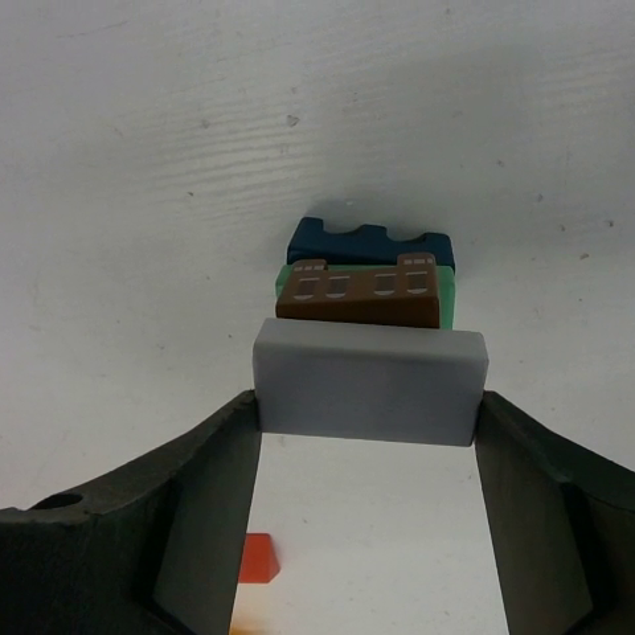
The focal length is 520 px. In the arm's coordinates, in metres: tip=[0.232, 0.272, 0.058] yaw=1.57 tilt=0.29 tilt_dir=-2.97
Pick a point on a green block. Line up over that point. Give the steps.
Green block: pixel (449, 274)
Where the gripper would land: (370, 388)
Error right in the picture ≈ 0.024 m
Error up in the picture ≈ 0.015 m
Picture right, in the arm's axes = (cos(yaw), sin(yaw)) = (cos(1.57), sin(1.57)) = (0.001, 1.000)
Picture up, in the arm's axes = (-sin(yaw), cos(yaw)) = (-1.000, 0.001)
Move = error right × picture right + error up × picture up = 0.024 × (0.001, 1.000) + 0.015 × (-1.000, 0.001) = (-0.015, 0.024) m
Target = tip + move = (0.232, 0.272) + (-0.015, 0.024) = (0.217, 0.296) m
Length of the move = √((-0.015)² + 0.024²) = 0.028 m
Lined up before the move (within 0.02 m)? 0.028 ≥ 0.02, so no
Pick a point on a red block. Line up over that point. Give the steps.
Red block: pixel (261, 565)
Where the gripper would land: (370, 388)
Error right in the picture ≈ -0.072 m
Error up in the picture ≈ -0.194 m
Picture right, in the arm's axes = (cos(yaw), sin(yaw)) = (cos(1.57), sin(1.57)) = (0.001, 1.000)
Picture up, in the arm's axes = (-sin(yaw), cos(yaw)) = (-1.000, 0.001)
Move = error right × picture right + error up × picture up = -0.072 × (0.001, 1.000) + (-0.194) × (-1.000, 0.001) = (0.194, -0.072) m
Target = tip + move = (0.232, 0.272) + (0.194, -0.072) = (0.426, 0.200) m
Length of the move = √(0.194² + (-0.072)²) = 0.207 m
Lined up before the move (within 0.02 m)? 0.207 ≥ 0.02, so no
